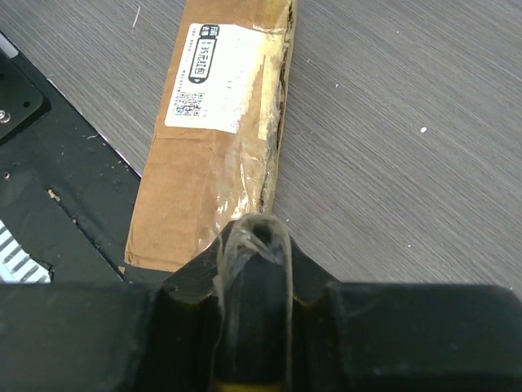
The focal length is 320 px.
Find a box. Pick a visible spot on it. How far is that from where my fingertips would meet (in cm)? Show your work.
Where the fingertips would meet: pixel (256, 234), depth ≈ 14.9 cm
Box: pixel (210, 171), depth ≈ 18.2 cm
Ahead = object depth - fingertip depth = 18.2 - 14.9 = 3.3 cm
Right of the fingertips ≈ -2.6 cm
Down from the fingertips ≈ -3.1 cm
Total distance = √(ahead² + right² + down²) = √(3.3² + (-2.6)² + (-3.1)²) = 5.2 cm
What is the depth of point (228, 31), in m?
0.202
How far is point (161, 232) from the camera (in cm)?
18.0
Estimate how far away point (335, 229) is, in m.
0.244
